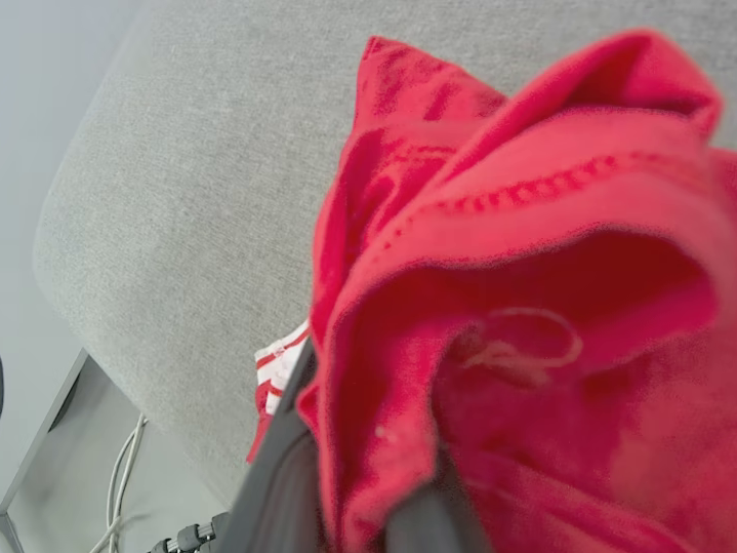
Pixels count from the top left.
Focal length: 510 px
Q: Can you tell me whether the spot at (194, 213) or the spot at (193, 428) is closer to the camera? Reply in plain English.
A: Checking the spot at (194, 213) against the spot at (193, 428), the one with less depth is the spot at (193, 428).
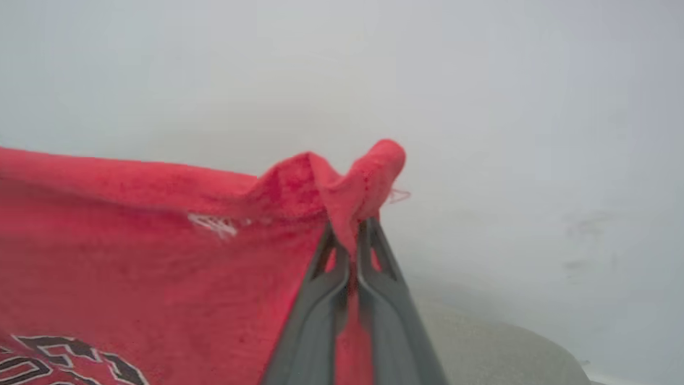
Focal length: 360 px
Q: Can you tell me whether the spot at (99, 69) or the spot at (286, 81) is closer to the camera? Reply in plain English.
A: Checking the spot at (99, 69) against the spot at (286, 81), the one with less depth is the spot at (286, 81).
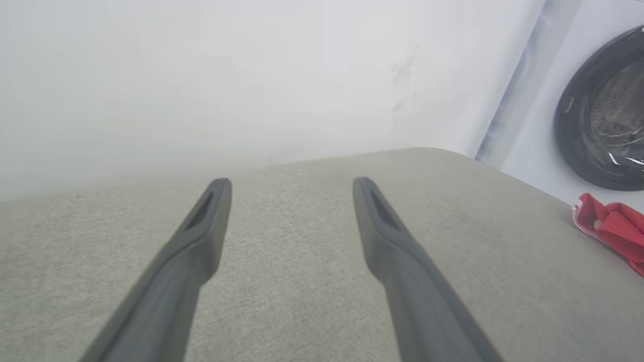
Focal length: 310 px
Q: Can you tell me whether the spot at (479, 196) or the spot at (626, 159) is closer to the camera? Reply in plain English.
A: Checking the spot at (479, 196) against the spot at (626, 159), the one with less depth is the spot at (479, 196).
